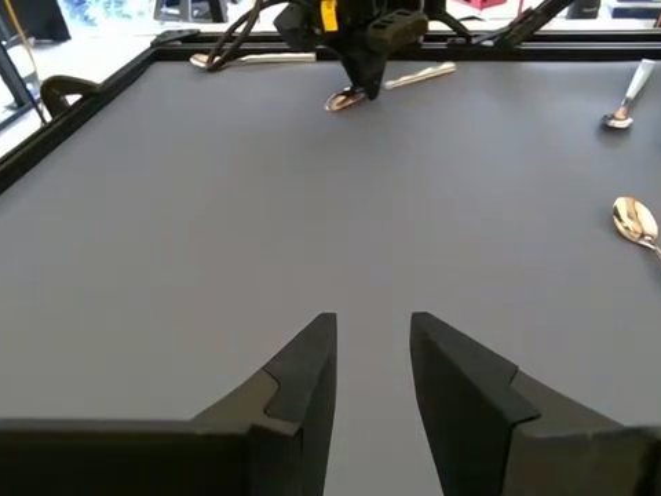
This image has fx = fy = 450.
Who is nearer to the camera, the point at [324, 391] or the point at [649, 378]?
Answer: point at [324, 391]
Is the point at [295, 274] nearer to the camera than the point at [500, 385], or the other way round?
Answer: point at [500, 385]
Relative to the camera, is the point at [317, 210] nearer than the point at [212, 393]?
Answer: No
Depth to the point at [152, 105], please. (in m) Just the number.
Answer: 0.559
Could you tell me how far apart the point at [317, 210] and the point at [212, 393] really are (m)? Just the number.
Answer: 0.180
